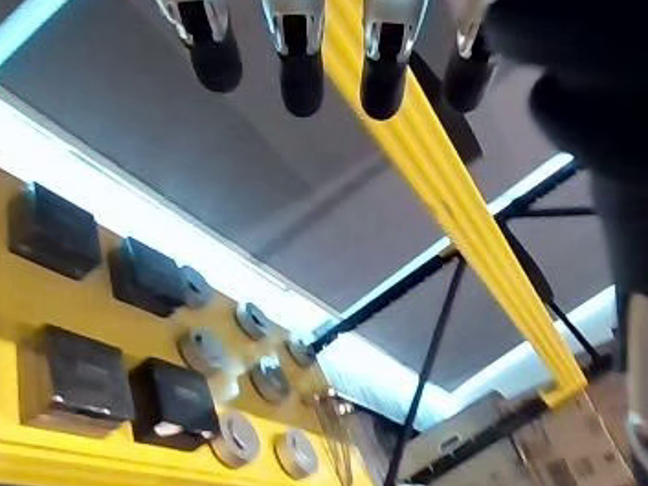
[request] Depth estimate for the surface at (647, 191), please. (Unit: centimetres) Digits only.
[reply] 6.4
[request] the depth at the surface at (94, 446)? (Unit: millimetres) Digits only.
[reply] 620
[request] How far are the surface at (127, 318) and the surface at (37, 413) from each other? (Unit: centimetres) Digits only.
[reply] 26.5
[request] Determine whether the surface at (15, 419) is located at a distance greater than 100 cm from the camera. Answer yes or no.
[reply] no
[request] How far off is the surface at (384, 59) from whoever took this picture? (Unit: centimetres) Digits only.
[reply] 17.9
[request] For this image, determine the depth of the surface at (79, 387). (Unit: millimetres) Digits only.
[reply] 616
